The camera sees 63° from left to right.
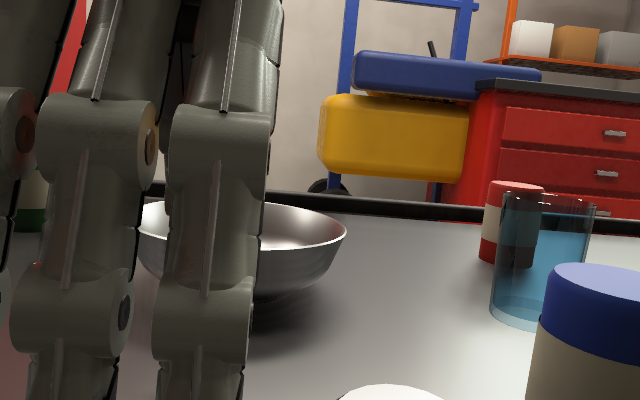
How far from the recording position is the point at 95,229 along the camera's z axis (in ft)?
0.396

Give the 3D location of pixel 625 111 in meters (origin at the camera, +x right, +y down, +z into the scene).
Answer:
(2.059, -0.596, 3.503)

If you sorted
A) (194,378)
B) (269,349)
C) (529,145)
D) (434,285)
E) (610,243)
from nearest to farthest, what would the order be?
(194,378) < (269,349) < (434,285) < (610,243) < (529,145)

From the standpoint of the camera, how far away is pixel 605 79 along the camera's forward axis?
529.0cm

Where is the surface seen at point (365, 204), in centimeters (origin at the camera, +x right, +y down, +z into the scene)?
(7.0, 0.7, 80.3)

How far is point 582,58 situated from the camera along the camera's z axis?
4134 millimetres

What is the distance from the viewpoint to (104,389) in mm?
123

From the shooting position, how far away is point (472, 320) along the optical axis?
41.0 centimetres

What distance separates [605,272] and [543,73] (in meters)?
5.577

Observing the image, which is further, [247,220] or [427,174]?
[427,174]

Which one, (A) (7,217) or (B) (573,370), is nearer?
(A) (7,217)

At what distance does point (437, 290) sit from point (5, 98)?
1.350ft

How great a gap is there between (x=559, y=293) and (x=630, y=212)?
3938 millimetres

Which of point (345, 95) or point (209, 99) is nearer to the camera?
point (209, 99)

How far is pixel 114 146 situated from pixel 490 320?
36.2 centimetres

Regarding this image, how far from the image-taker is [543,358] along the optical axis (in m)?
0.229

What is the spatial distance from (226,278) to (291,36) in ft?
16.801

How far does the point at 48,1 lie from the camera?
0.143 meters

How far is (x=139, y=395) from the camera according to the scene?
264mm

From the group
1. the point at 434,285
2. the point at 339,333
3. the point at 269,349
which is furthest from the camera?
the point at 434,285

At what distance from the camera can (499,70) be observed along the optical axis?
11.954ft

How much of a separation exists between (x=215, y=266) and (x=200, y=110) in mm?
38

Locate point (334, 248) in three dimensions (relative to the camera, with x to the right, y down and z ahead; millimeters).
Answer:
(11, 37, 400)
